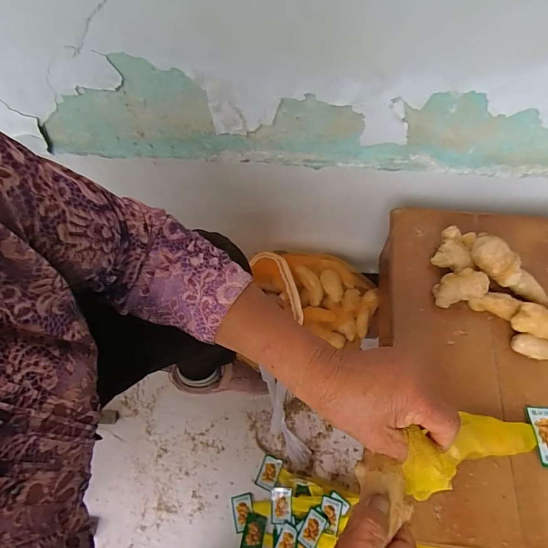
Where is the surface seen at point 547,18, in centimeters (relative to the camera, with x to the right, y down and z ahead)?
(26.0, -24.3, 35.0)

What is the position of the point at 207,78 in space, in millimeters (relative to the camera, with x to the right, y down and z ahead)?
(-87, -257, 484)

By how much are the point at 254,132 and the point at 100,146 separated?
28.5 centimetres

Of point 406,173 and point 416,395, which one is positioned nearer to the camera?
point 416,395

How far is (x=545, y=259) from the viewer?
487 mm

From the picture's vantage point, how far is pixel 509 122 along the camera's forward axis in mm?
456

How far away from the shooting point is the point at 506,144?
0.486 meters

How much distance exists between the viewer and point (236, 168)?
1.999ft

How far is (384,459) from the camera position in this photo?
0.981 ft

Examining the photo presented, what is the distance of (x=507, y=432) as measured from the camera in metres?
0.370

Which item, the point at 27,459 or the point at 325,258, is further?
the point at 325,258

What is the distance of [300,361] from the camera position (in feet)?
0.991

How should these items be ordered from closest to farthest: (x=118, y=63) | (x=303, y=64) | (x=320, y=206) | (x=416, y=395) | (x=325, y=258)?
(x=416, y=395) → (x=303, y=64) → (x=118, y=63) → (x=320, y=206) → (x=325, y=258)

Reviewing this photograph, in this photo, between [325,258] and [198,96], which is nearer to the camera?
[198,96]

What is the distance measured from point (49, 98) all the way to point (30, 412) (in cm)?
50.6

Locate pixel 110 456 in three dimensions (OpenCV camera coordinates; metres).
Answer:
(-0.354, 0.394, 0.795)

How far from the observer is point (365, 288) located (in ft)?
2.260

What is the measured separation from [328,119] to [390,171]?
129mm

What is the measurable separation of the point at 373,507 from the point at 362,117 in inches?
16.99

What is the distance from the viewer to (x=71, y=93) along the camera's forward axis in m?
0.550

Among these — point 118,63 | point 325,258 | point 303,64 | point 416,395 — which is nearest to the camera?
point 416,395

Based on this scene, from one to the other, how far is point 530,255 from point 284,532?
2.048 feet

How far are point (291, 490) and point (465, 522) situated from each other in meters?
0.423
